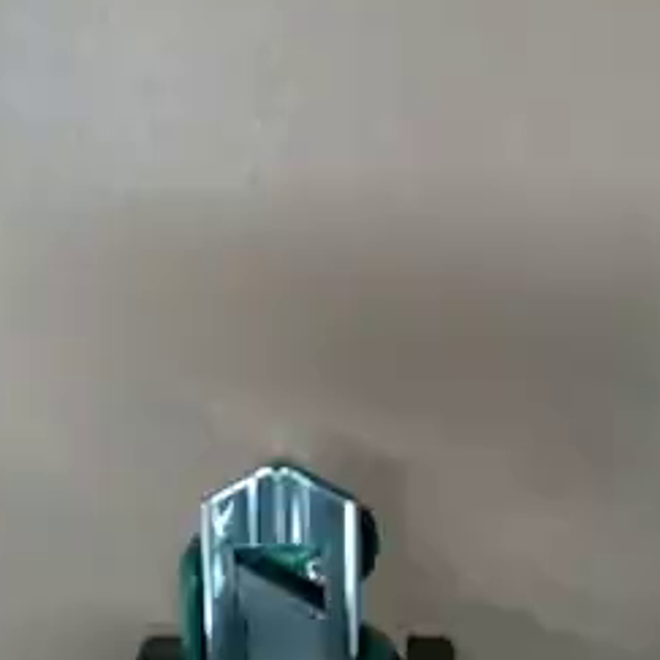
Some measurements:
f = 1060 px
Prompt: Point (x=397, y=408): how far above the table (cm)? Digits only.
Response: 0.0

